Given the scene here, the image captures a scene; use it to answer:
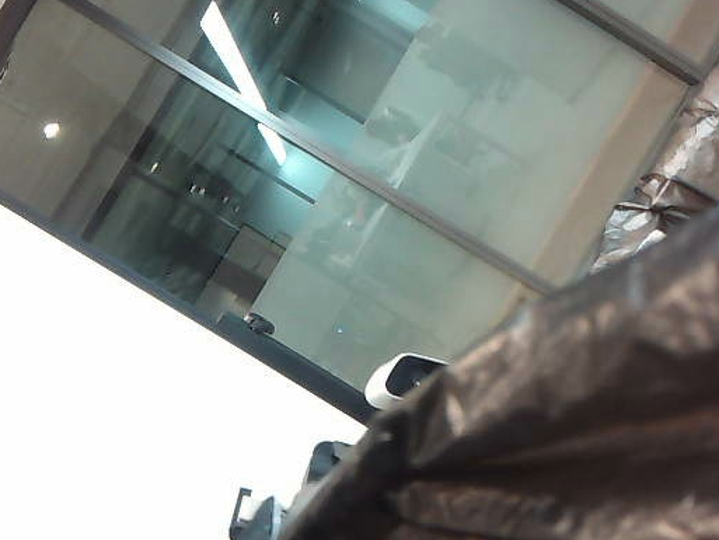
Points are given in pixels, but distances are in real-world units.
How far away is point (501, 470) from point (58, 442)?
0.96 m

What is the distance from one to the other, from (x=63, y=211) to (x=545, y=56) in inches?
91.78

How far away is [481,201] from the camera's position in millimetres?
2620

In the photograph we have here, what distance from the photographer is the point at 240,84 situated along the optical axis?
2857 millimetres

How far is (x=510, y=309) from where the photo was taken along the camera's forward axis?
8.721 ft

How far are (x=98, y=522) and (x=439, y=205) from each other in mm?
1950

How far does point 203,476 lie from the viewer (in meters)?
0.92

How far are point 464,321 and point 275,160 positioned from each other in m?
1.13

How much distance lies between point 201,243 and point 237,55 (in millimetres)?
915

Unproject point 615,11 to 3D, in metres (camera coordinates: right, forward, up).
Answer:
(1.022, 2.562, 1.029)

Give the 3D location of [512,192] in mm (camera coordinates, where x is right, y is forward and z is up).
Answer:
(624, 2620, 316)

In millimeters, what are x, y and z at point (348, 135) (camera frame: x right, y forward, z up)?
(-50, 2821, 600)

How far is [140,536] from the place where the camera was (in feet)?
2.99

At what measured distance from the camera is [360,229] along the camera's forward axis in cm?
262.4

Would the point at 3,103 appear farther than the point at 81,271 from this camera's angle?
Yes

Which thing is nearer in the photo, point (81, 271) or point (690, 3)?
point (81, 271)

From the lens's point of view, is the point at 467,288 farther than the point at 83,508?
Yes

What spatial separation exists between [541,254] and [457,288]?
36.9 cm

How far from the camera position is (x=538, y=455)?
80mm

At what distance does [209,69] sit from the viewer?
286.9 centimetres

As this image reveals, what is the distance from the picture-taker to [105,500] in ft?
2.98
